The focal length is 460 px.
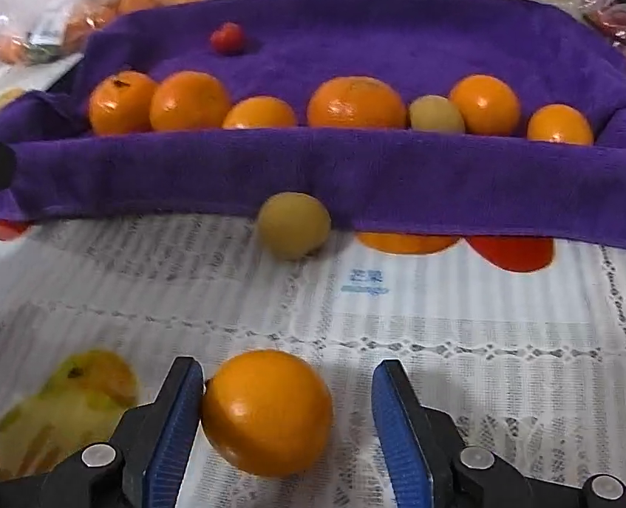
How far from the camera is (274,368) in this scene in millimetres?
102

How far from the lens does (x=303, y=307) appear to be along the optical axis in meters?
0.157

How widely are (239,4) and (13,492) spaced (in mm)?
344

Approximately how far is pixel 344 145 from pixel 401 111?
1.77 inches

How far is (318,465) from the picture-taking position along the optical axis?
0.388 feet

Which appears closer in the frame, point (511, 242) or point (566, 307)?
point (566, 307)

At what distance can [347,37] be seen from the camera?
12.01 inches

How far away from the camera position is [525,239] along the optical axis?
16.7 cm

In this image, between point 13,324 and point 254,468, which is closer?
point 254,468

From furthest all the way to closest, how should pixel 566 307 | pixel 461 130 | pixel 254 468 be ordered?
pixel 461 130
pixel 566 307
pixel 254 468

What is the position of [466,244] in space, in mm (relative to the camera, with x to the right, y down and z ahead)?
(59, -4, 169)

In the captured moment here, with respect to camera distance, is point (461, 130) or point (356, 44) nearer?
point (461, 130)

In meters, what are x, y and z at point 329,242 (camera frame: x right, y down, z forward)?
(0.006, -0.004, 0.177)

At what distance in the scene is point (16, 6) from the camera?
343 millimetres

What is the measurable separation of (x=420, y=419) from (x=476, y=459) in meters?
0.017

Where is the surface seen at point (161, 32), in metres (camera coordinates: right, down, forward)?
(-0.119, -0.178, 0.321)

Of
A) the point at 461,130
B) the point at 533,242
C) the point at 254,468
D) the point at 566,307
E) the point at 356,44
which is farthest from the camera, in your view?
the point at 356,44

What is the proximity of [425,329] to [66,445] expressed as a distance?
124 mm

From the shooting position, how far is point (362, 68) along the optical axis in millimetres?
268

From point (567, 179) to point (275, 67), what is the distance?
199mm

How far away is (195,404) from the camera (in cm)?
10.3

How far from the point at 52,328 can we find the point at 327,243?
0.379 feet

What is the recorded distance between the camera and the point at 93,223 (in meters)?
0.200
